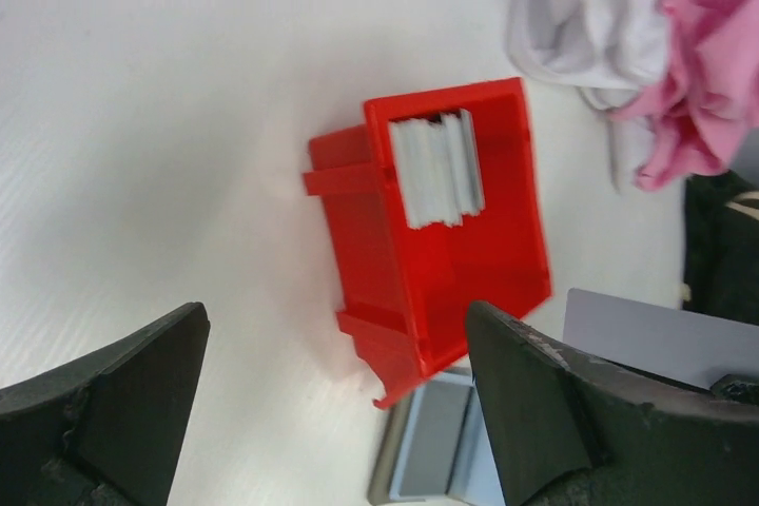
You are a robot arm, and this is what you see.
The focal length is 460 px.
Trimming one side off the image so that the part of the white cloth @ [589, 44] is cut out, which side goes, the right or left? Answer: right
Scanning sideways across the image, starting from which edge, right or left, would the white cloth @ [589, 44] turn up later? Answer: left
